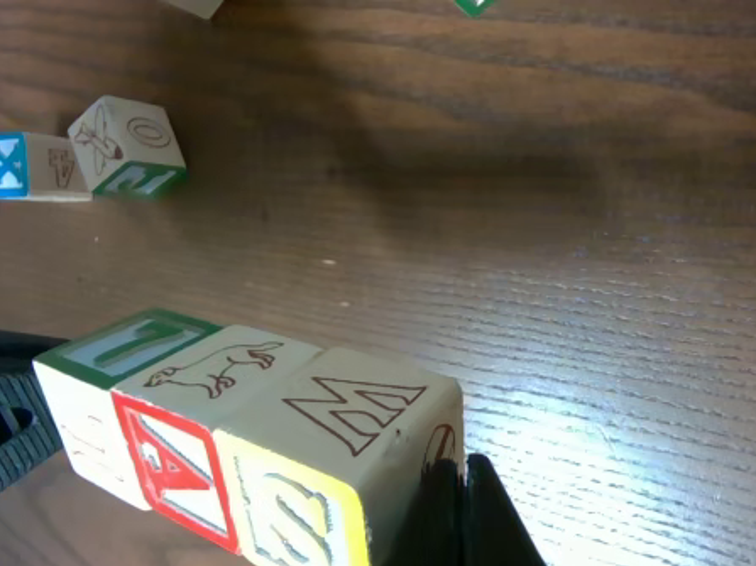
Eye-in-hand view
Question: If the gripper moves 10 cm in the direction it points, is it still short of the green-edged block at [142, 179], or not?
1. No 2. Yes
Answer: 2

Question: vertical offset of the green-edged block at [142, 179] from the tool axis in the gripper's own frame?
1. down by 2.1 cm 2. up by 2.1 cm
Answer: 2

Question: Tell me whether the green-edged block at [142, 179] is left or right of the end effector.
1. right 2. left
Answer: 2

